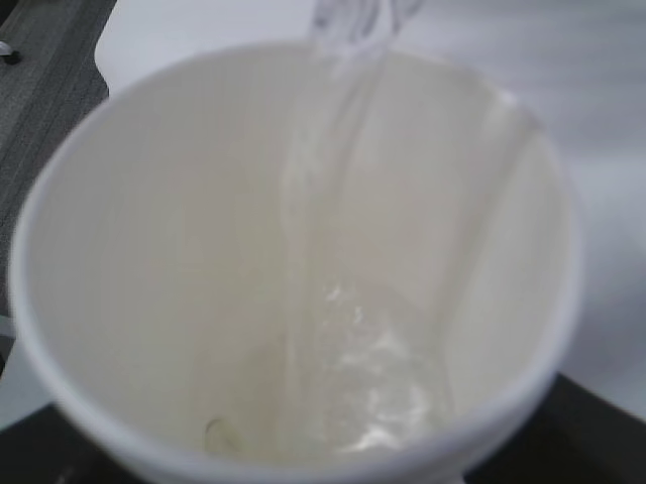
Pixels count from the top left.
For this image, determine the depth of the surface at 547,24. I need it in cm. Don't use digits.
=> Twenty-nine centimetres.
If I'm looking through this camera, how far away is the surface at 545,122? I need it in cm. Don't use digits.
=> Twenty-four centimetres.
From the camera, how far is the surface at 89,43? I need it in cm. Don't use digits.
=> One hundred fifty-six centimetres.
Along the camera's optical axis, how much farther is the surface at 30,64 than the surface at 628,84? I need it in cm. Don't use digits.
=> One hundred twenty-seven centimetres.
